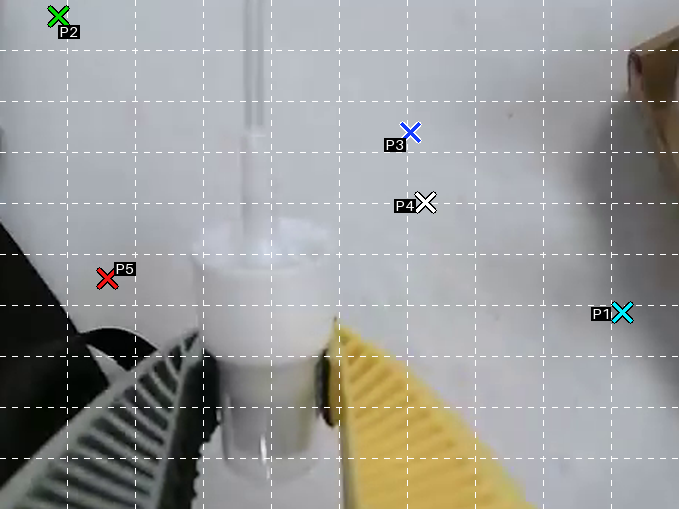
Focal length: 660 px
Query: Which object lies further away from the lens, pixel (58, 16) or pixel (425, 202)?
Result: Pixel (58, 16).
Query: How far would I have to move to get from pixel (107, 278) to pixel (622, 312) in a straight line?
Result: About 287 millimeters.
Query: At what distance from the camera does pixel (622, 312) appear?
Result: About 303 millimeters.
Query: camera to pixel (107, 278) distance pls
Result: About 406 millimeters.
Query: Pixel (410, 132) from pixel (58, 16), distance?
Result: About 261 millimeters.
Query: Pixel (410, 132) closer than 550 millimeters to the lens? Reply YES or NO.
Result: YES.
